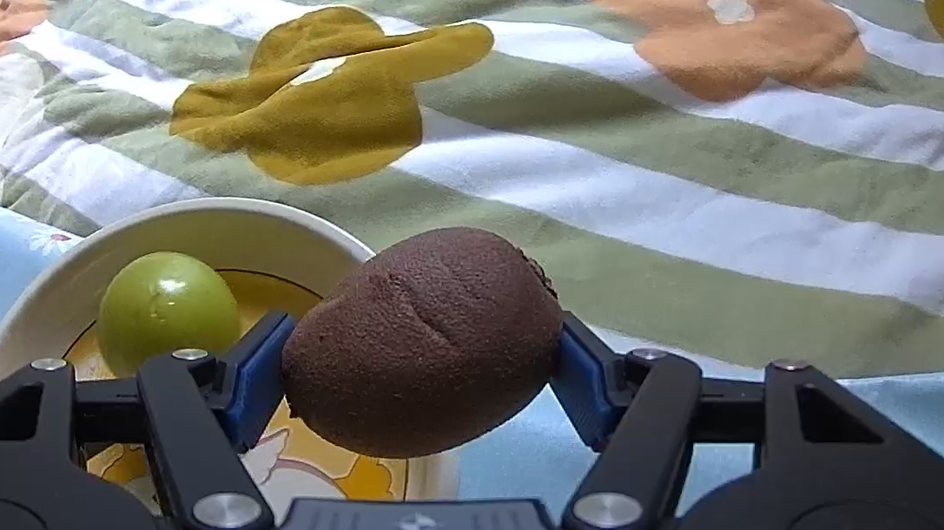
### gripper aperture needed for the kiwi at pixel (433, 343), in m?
0.056 meters or so.

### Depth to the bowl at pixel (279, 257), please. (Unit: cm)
Depth: 25.2 centimeters.

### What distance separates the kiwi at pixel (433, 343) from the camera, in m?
Around 0.115 meters.

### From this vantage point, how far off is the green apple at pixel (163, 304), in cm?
Somewhere near 20.6 centimeters.

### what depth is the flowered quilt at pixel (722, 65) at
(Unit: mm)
Somewhere near 530 millimeters.

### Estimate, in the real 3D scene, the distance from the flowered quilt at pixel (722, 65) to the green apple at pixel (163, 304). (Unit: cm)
I get 50.5 centimeters.

